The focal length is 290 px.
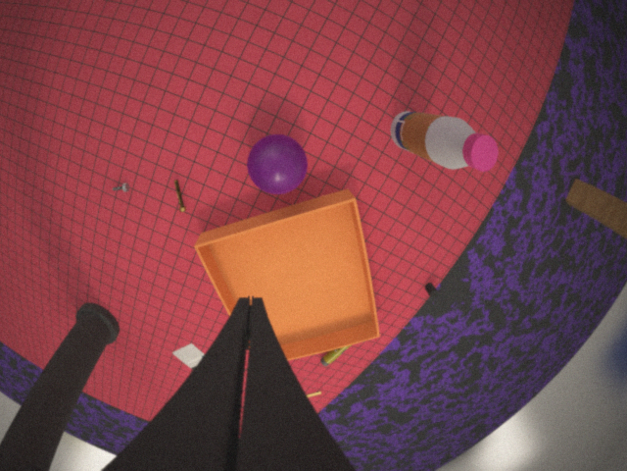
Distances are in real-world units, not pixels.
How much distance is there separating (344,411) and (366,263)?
235.5cm

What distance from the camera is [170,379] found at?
0.498m

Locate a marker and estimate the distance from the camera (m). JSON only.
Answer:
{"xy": [332, 355], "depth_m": 0.479}

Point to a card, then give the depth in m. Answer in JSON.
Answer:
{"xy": [189, 355], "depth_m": 0.469}

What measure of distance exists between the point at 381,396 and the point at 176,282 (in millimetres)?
2317

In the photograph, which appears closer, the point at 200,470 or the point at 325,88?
the point at 200,470

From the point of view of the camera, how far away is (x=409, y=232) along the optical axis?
1.344ft

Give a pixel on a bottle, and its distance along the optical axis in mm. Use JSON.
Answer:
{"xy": [444, 140], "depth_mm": 235}

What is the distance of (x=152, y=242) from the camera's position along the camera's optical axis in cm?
36.9

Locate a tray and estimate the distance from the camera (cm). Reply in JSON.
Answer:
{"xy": [299, 272], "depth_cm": 41.3}

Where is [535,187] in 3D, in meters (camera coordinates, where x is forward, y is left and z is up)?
(1.498, -1.436, 0.295)

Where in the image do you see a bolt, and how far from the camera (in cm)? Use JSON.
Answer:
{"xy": [179, 196], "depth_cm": 34.1}

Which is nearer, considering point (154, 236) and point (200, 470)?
point (200, 470)

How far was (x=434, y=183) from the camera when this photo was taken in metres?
0.382

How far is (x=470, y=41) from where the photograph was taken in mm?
301

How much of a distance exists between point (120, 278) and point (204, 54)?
1.155 feet

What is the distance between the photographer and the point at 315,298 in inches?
17.18

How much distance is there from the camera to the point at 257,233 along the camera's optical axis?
0.379m

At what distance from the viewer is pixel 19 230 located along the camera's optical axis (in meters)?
0.323

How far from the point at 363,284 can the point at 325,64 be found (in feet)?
1.008

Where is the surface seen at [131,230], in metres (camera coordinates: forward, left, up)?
(0.357, 0.255, 0.008)

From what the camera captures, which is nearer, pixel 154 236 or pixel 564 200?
pixel 154 236

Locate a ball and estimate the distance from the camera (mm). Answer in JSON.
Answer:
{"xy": [277, 164], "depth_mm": 282}
